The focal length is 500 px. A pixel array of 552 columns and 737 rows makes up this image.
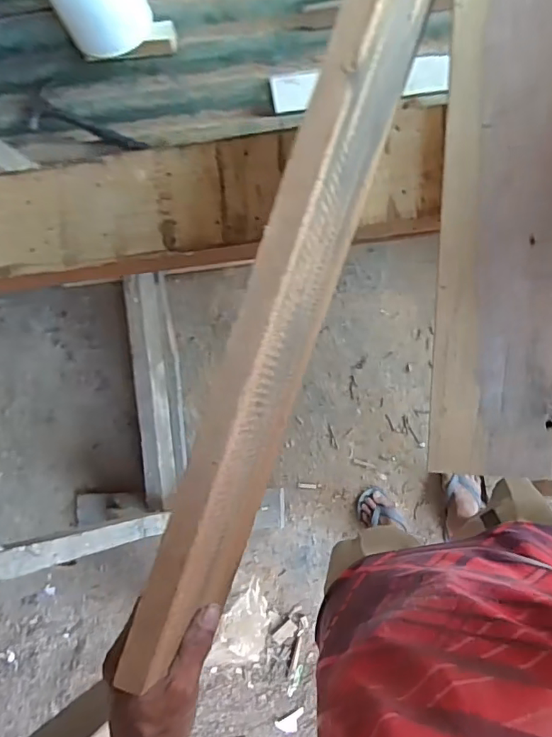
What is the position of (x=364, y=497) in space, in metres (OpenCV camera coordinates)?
(0.251, 0.368, 1.309)

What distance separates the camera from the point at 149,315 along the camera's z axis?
1466 millimetres

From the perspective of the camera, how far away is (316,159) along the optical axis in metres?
0.379

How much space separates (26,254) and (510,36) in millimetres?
525

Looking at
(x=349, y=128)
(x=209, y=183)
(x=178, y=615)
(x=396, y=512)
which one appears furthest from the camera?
(x=396, y=512)

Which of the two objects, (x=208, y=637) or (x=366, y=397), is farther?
(x=366, y=397)

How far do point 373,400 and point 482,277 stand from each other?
92.7 centimetres

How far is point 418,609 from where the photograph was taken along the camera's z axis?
0.406 metres

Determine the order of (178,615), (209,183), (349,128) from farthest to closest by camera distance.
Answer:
(209,183), (349,128), (178,615)

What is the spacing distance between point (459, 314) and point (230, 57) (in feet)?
3.663

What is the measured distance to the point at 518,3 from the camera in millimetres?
493

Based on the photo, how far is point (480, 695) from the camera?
0.820 ft

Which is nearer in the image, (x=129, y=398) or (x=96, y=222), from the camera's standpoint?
(x=96, y=222)

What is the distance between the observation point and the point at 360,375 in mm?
1381

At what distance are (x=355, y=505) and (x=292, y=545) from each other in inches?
8.30

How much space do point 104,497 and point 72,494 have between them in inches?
3.29

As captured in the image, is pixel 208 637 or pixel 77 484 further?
pixel 77 484

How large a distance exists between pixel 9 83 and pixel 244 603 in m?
1.351

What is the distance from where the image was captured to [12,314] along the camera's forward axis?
168.5cm

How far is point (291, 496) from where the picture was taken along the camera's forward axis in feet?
4.543

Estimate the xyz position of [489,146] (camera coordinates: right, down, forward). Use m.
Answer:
(0.200, -0.192, 0.470)

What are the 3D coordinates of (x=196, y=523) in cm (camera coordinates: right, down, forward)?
(-5.1, 11.3, 35.1)

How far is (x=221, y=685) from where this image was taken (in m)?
1.291
